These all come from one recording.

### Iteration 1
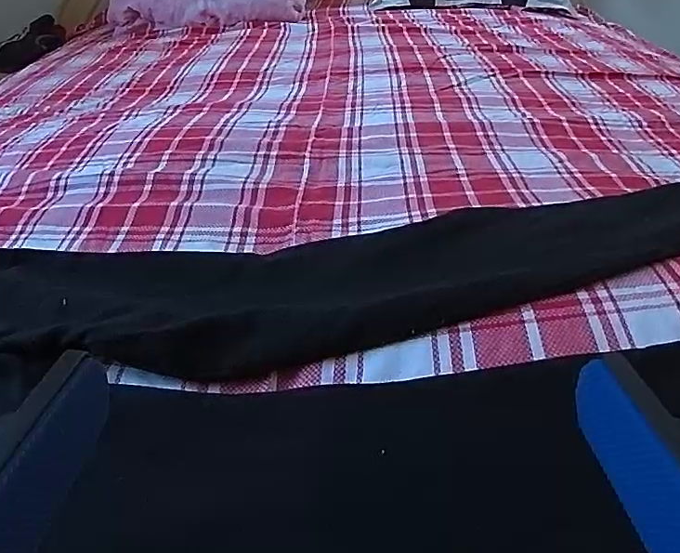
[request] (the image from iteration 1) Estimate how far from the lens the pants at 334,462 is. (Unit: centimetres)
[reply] Approx. 28.4 cm
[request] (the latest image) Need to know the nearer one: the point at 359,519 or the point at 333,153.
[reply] The point at 359,519

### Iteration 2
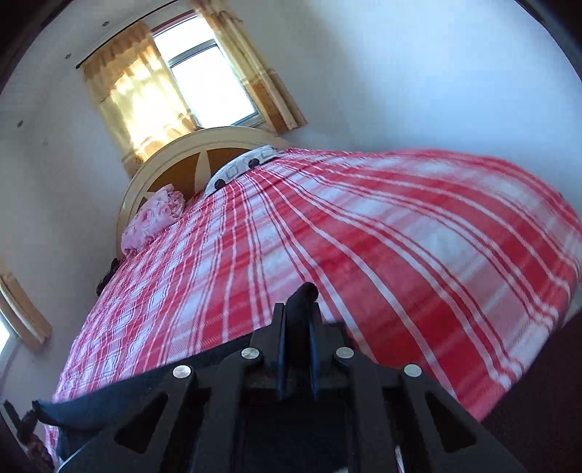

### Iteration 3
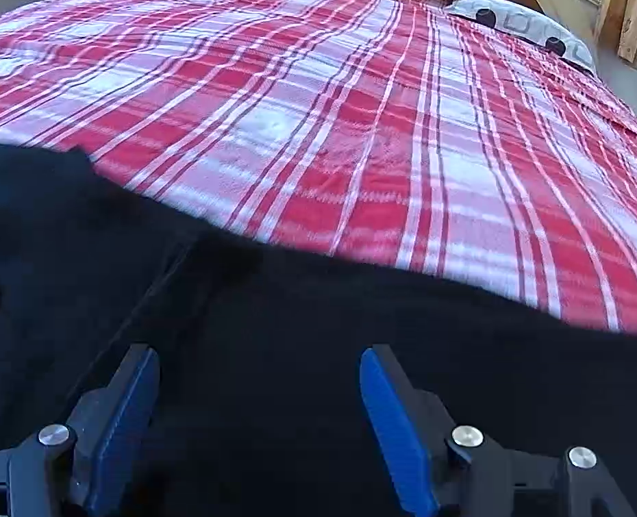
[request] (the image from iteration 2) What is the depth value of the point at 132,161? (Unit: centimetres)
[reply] Approx. 144.5 cm
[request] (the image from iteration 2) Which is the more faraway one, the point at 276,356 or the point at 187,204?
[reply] The point at 187,204
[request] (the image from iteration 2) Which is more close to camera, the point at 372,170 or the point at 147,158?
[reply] The point at 372,170
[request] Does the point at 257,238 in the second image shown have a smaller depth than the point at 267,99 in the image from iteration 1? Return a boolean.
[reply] True
